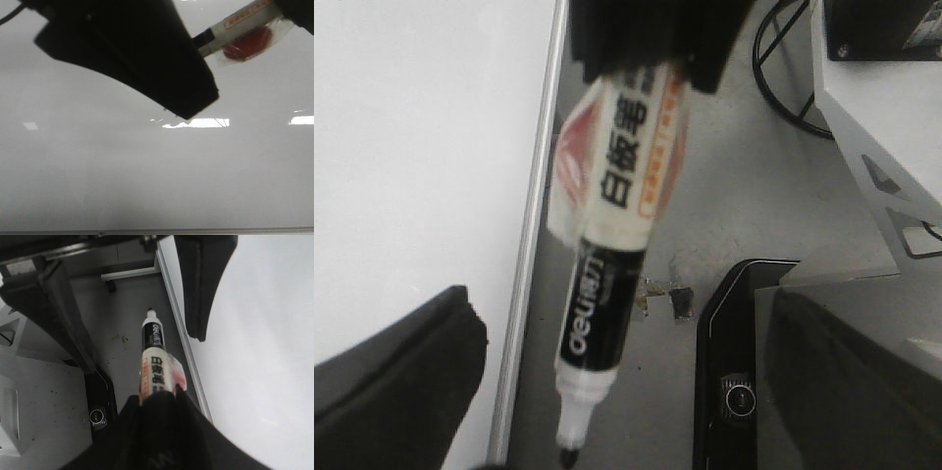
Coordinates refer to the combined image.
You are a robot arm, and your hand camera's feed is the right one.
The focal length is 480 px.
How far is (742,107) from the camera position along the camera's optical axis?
3.836ft

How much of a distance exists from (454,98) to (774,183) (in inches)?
34.74

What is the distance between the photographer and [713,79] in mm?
103

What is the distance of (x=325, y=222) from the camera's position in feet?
0.871

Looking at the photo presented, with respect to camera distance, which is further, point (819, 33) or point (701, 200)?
point (701, 200)

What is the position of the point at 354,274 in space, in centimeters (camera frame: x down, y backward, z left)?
(3.4, -27.6, 15.5)

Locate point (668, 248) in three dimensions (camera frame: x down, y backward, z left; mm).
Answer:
(72, -1051, -87)

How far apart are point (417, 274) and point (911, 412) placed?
0.296 m

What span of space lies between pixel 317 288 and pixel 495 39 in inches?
8.70

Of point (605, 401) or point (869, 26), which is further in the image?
point (605, 401)

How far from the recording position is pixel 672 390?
0.915m

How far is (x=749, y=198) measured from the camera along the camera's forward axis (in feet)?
3.570

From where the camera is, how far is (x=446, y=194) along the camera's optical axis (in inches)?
12.96

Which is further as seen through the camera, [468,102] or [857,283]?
[857,283]

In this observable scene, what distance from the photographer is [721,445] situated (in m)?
0.812

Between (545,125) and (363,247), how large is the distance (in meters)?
0.186

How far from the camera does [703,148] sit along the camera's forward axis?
1133 millimetres
